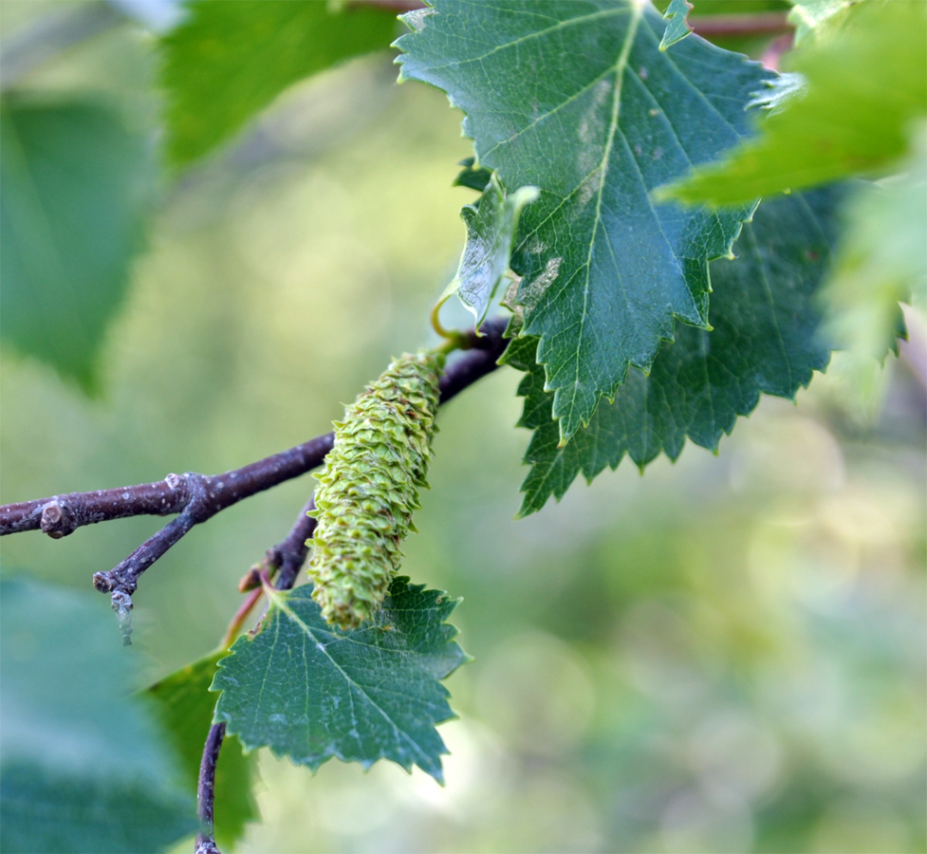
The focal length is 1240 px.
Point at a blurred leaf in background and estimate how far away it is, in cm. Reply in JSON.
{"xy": [190, 739], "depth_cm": 13.2}
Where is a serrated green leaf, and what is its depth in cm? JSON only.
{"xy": [701, 357], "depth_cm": 12.6}
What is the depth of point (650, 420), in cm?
12.6
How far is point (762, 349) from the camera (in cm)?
12.7
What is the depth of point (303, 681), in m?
0.112
